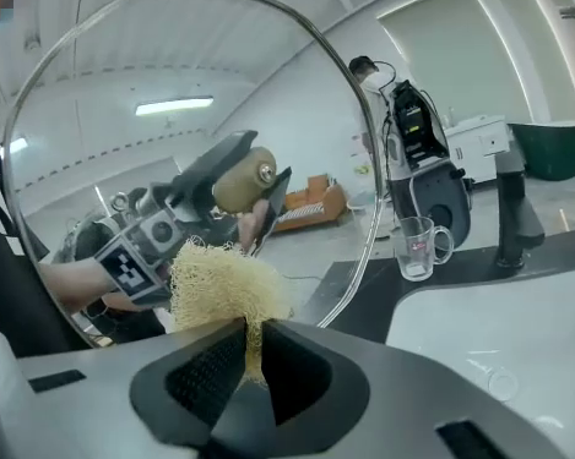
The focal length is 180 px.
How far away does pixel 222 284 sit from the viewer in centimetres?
9.5

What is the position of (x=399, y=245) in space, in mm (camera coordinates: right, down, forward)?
(204, 29, 321)

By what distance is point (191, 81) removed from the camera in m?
1.831

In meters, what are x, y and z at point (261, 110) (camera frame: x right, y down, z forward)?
(-0.411, -2.184, 3.038)

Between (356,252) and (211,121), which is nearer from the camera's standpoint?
(356,252)

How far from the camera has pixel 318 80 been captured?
7.785 feet

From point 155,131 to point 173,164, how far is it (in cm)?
88.1

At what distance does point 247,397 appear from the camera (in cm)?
23.8

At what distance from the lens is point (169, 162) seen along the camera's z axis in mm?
3372

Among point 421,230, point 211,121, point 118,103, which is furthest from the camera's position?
point 211,121

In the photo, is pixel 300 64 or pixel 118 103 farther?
pixel 300 64

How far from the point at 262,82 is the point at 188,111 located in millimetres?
1454

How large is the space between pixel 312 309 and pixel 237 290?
0.331 meters

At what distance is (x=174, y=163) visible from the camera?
3.461 meters

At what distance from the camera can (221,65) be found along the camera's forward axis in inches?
79.10

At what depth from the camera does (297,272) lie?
6.911 feet

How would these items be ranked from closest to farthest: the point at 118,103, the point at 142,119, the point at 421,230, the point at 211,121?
1. the point at 421,230
2. the point at 118,103
3. the point at 142,119
4. the point at 211,121

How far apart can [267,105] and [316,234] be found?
2407mm

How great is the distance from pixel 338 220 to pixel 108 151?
4185 mm

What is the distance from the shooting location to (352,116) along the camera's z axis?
7.972 ft

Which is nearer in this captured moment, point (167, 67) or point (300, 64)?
point (167, 67)

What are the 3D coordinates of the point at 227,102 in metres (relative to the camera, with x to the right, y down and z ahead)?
(-1.118, -2.567, 3.139)

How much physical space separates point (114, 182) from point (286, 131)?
335.0 cm
